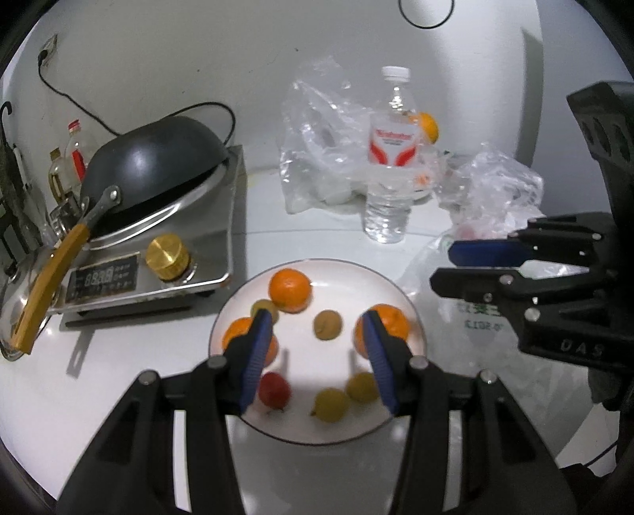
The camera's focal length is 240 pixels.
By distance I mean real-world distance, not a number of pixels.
| the spot at column 215, row 256 to the spot at column 495, row 114 dist | 91.1 cm |
| the spot at column 201, row 120 to the spot at column 243, row 305 dist | 47.2 cm |
| the spot at column 393, row 135 to the spot at column 296, row 186 dist | 17.8 cm |
| farther item, the spot at column 495, row 114 vs the spot at column 201, row 120 | the spot at column 495, row 114 |
| shallower of the spot at column 243, row 305 and the spot at column 296, row 186 | the spot at column 243, row 305 |
| far object the spot at column 215, row 256 vs the spot at column 423, row 372 | the spot at column 215, row 256 |
